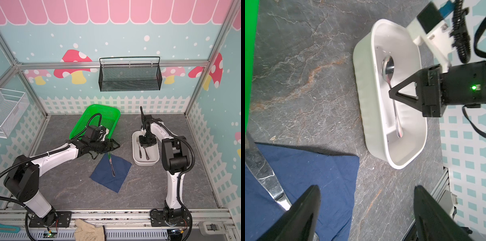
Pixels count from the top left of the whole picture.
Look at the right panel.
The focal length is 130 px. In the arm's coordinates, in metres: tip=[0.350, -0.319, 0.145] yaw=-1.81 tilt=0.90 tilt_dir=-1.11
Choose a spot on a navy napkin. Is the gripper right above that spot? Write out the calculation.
Navy napkin: pixel (306, 167)
Spot straight below the gripper: (301, 161)
Gap right in the image ≈ 0.007 m
Gap up in the image ≈ -0.010 m
Image right, in the arm's axes = (cos(yaw), sin(yaw)) = (cos(-1.81), sin(-1.81)) = (-0.237, -0.972)
Image up, in the arm's axes = (-sin(yaw), cos(yaw)) = (0.972, -0.237)
Move = gap right × image right + gap up × image up = 0.007 × (-0.237, -0.972) + (-0.010) × (0.972, -0.237) = (-0.011, -0.004) m
Goal = tip + move = (0.350, -0.319) + (-0.011, -0.004) = (0.339, -0.323) m
Distance to move = √((-0.011)² + (-0.004)²) = 0.012 m
Lined up (within 0.02 m)? 0.012 < 0.02, so yes
